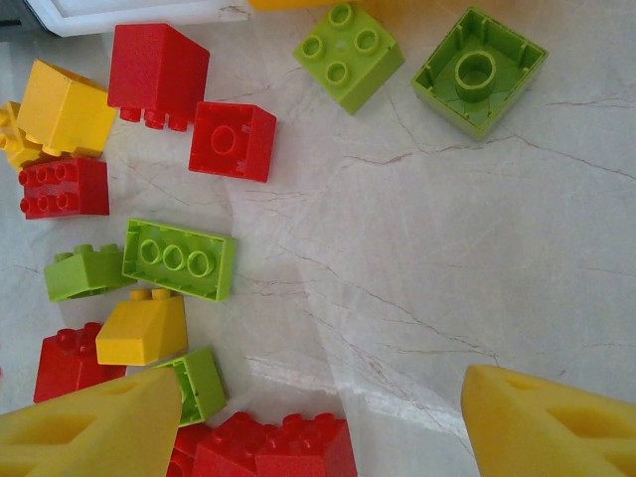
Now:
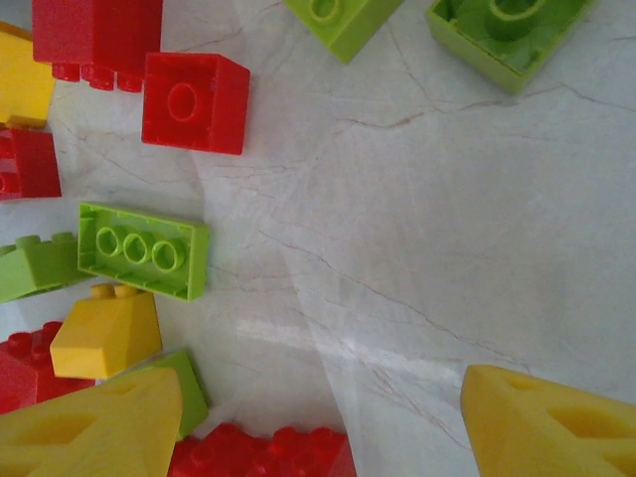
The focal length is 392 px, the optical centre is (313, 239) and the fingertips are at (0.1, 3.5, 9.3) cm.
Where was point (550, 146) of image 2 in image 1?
[507, 180]
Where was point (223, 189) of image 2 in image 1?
[249, 210]
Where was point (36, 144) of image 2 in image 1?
[94, 171]
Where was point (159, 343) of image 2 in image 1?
[185, 341]
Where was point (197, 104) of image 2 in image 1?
[235, 142]
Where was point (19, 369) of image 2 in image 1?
[66, 359]
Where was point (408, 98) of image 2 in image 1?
[400, 142]
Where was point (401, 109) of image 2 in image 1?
[394, 150]
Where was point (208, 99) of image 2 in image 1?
[244, 138]
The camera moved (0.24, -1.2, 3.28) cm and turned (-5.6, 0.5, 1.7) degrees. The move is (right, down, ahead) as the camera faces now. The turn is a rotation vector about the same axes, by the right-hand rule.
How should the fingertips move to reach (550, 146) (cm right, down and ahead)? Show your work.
Match in image 1: (507, 180)
Lens distortion: small
With the camera's turn undone = (507, 180) rotated by (5.6, -0.5, -1.7) degrees = (504, 135)
Disparity in x = 504 − 550 = -46 px
Pixels from centre = 504 − 313 = 191 px
Depth = (focal length × move right − pixels from centre × move ahead) ÷ disparity = (392 × 0.24 − 191 × 3.28) ÷ (-46) = (94.08 − 626.48) ÷ (-46) = -532.4 ÷ (-46) = 11.6 cm
Right of the camera = (x − centre x) × depth ÷ focal length = (550 − 313) × 11.6 ÷ 392 = 7.0 cm
Down from the camera = (y − centre y) × depth ÷ focal length = (146 − 239) × 11.6 ÷ 392 = -2.8 cm
From the fingertips = (right, down, depth) − fingertips = (7.0, -2.8, 11.6) − (0.1, 3.5, 9.3) = (6.9, -6.3, 2.3) cm
Between the fingers? no
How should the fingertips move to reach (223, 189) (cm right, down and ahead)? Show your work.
Match in image 1: (249, 210)
Lens distortion: small
With the camera's turn undone = (249, 210) rotated by (5.6, -0.5, -1.7) degrees = (243, 173)
Disparity in x = 243 − 223 = 20 px
Pixels from centre = 243 − 313 = -70 px
Depth = (focal length × move right − pixels from centre × move ahead) ÷ disparity = (392 × 0.24 − (-70) × 3.28) ÷ 20 = (94.08 − (-229.6)) ÷ 20 = 323.68 ÷ 20 = 16.2 cm
Right of the camera = (x − centre x) × depth ÷ focal length = (223 − 313) × 16.2 ÷ 392 = -3.7 cm
Down from the camera = (y − centre y) × depth ÷ focal length = (189 − 239) × 16.2 ÷ 392 = -2.1 cm
From the fingertips = (right, down, depth) − fingertips = (-3.7, -2.1, 16.2) − (0.1, 3.5, 9.3) = (-3.8, -5.6, 6.9) cm
Between the fingers? no
